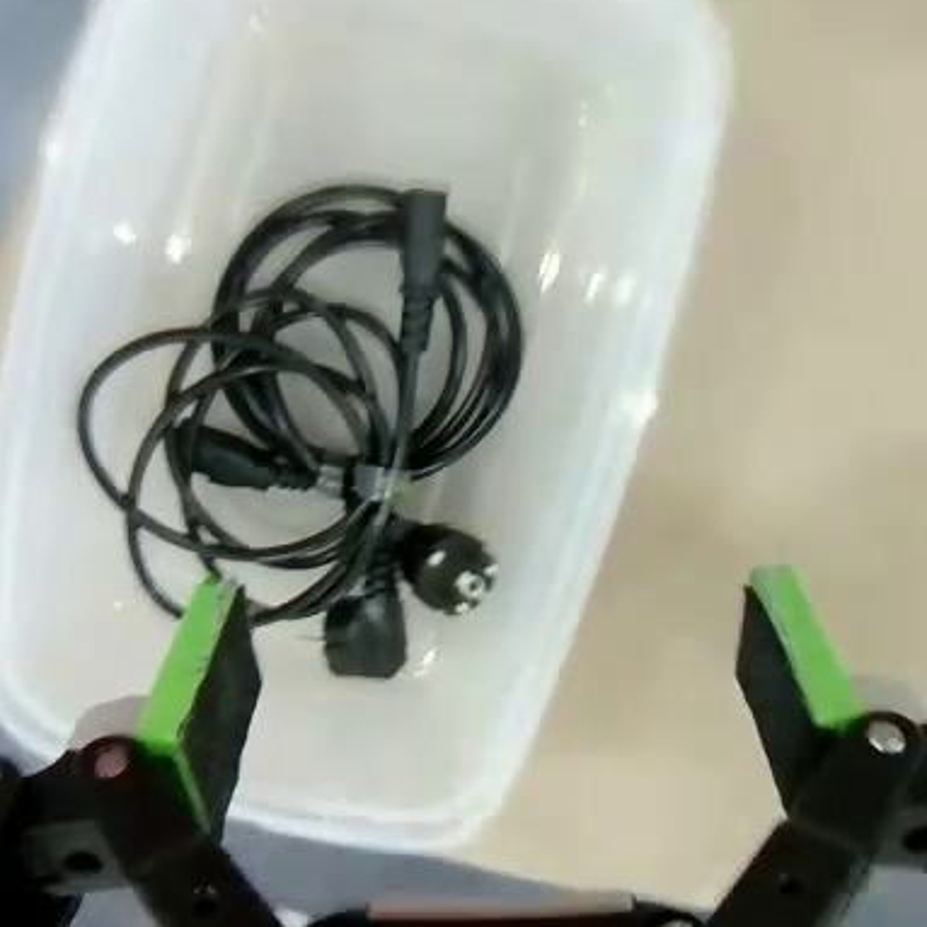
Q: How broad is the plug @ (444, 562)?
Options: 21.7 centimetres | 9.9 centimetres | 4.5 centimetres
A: 4.5 centimetres
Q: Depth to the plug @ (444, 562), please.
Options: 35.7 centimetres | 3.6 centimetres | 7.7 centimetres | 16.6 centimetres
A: 35.7 centimetres
